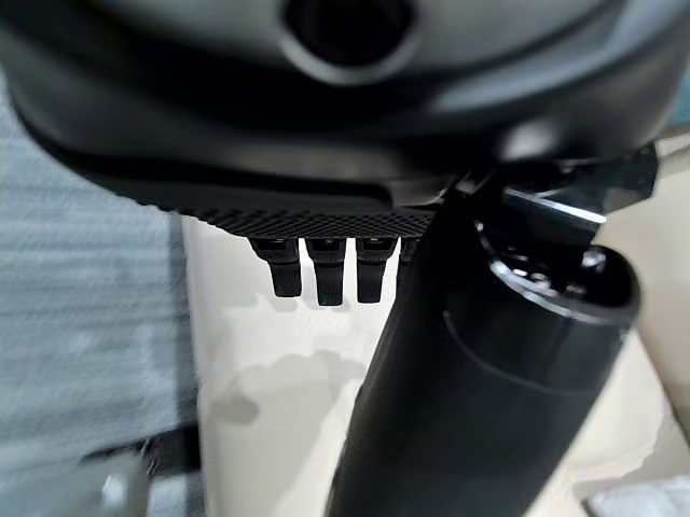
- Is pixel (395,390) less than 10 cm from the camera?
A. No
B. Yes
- B.
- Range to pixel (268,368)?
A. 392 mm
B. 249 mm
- B.
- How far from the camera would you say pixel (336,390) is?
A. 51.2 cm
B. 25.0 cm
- B.
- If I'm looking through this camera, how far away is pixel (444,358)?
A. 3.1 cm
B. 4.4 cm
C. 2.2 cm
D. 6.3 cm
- D.
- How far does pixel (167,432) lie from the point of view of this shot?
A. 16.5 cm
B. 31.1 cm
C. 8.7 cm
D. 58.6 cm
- D.
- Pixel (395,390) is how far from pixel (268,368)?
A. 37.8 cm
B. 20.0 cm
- B.
